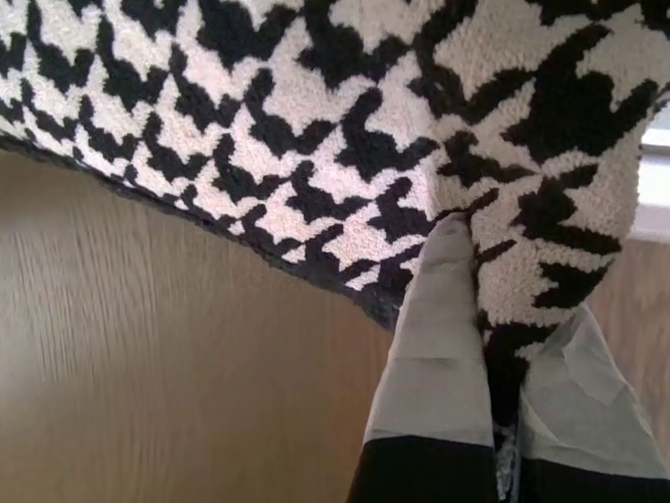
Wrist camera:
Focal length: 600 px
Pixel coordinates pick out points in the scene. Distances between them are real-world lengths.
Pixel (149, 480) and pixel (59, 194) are 9.0 in apart.
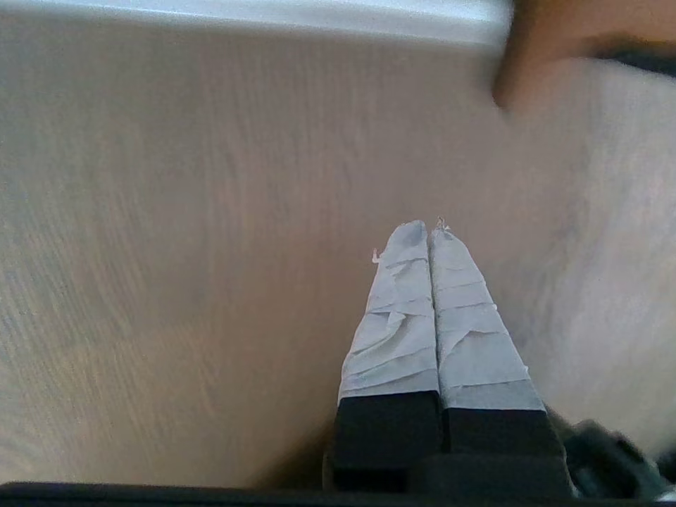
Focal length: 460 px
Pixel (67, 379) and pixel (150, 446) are 4.3 in apart.
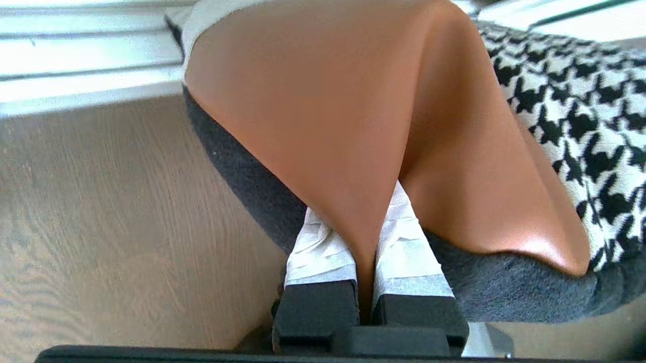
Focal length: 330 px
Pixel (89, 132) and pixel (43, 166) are 2.8 in apart.
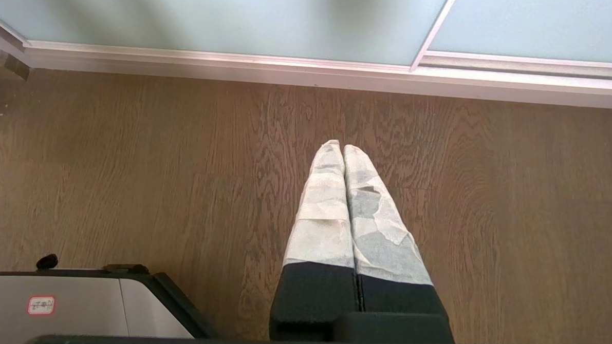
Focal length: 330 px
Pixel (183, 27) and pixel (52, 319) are 19.8 in apart.
